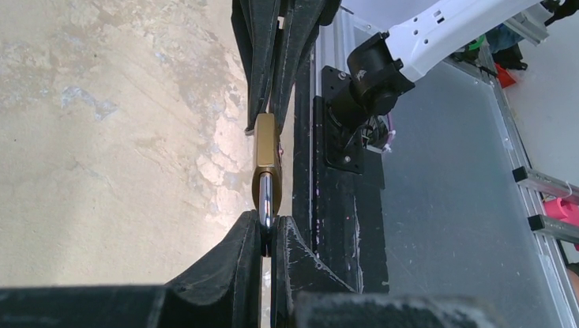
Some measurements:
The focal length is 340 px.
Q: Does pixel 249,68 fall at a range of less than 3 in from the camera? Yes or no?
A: no
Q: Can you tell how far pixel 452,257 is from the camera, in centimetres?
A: It's roughly 54.7 cm from the lens.
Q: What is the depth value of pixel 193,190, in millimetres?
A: Its depth is about 398 mm.
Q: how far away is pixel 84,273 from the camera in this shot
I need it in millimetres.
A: It's about 311 mm away.
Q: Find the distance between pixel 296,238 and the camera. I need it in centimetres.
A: Pixel 296,238 sits about 10.8 cm away.
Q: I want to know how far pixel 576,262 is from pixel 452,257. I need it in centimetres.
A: 51.4 cm
